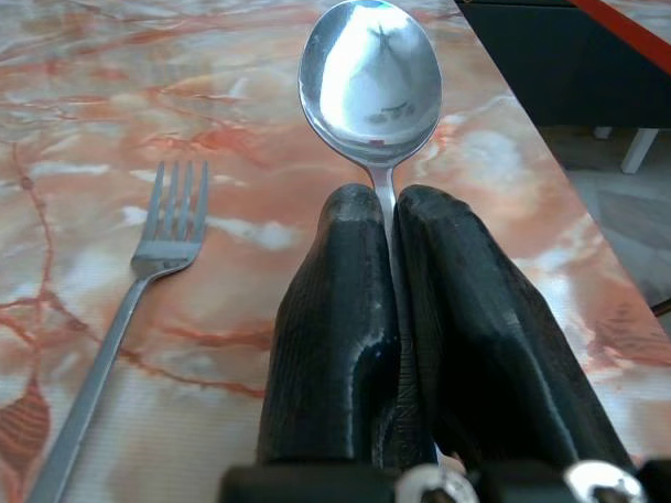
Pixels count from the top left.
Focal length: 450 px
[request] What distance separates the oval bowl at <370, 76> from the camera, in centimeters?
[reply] 12.7 centimeters
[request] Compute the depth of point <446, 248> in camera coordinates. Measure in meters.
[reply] 0.068 meters
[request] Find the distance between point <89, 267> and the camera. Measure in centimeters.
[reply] 15.7 centimeters
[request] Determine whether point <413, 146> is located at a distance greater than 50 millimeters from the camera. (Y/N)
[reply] Y
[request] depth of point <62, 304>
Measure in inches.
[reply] 5.7 inches
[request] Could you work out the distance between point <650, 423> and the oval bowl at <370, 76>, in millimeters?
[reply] 119 millimeters
